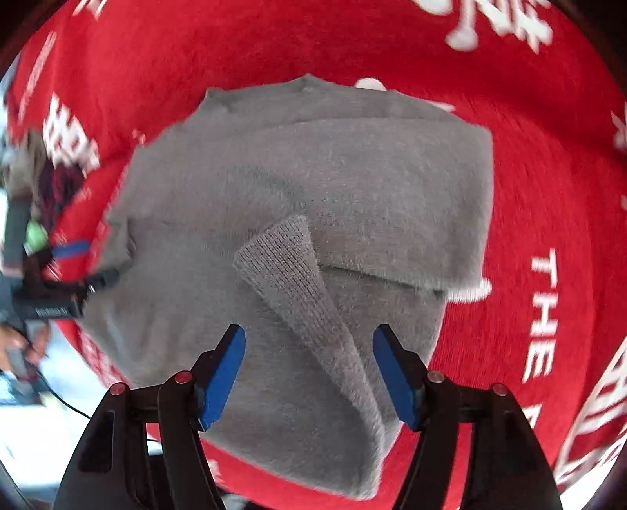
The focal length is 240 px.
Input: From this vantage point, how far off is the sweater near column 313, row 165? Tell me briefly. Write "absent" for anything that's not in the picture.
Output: Roughly 17.7 centimeters from the viewpoint.
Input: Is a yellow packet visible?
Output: no
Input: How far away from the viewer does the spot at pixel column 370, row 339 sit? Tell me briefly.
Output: It's roughly 14.3 centimeters from the lens.
